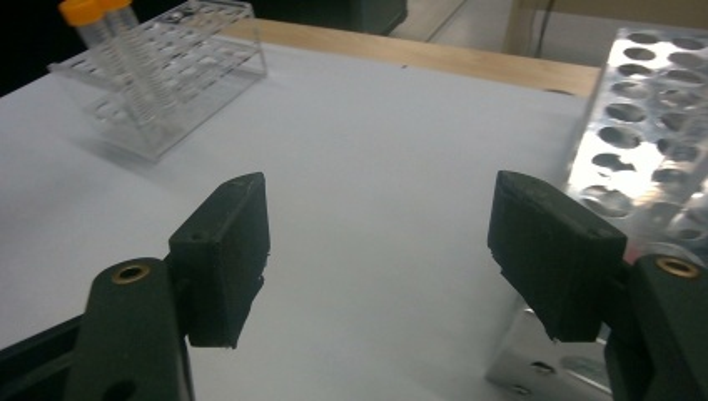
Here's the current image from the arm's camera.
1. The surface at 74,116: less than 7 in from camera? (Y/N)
N
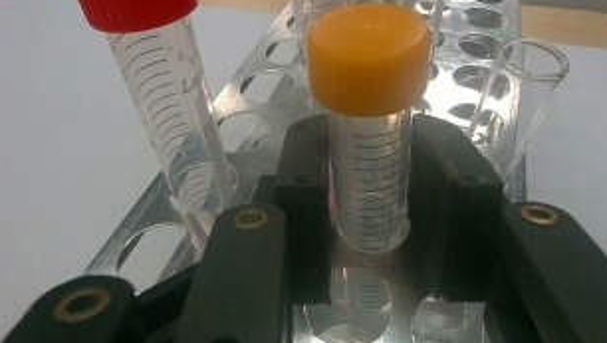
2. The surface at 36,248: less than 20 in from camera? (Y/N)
Y
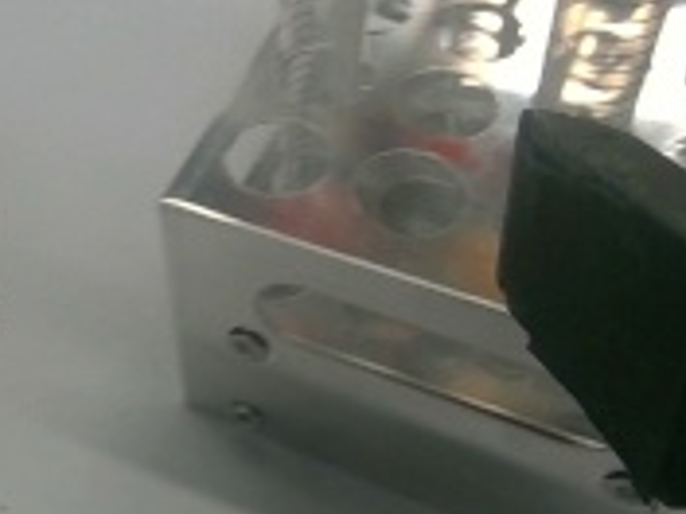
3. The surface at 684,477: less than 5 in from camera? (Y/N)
Y
